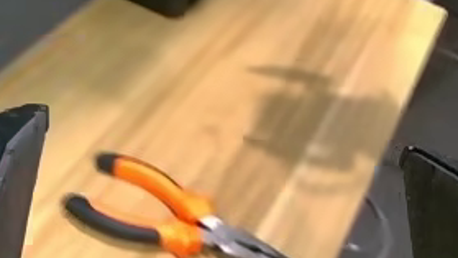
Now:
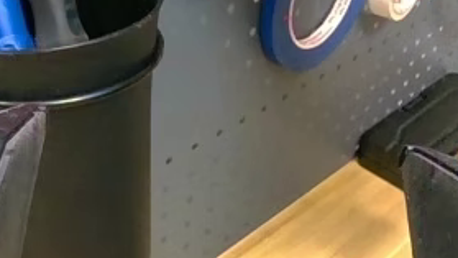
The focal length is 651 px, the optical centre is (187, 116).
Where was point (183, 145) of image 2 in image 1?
out of view
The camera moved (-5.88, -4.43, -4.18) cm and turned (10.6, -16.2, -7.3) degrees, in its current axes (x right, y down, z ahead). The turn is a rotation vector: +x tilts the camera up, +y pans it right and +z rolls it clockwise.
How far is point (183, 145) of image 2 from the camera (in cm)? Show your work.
In image 1: out of view, so can't triangulate
Depth by eye ≈ 41.7 cm
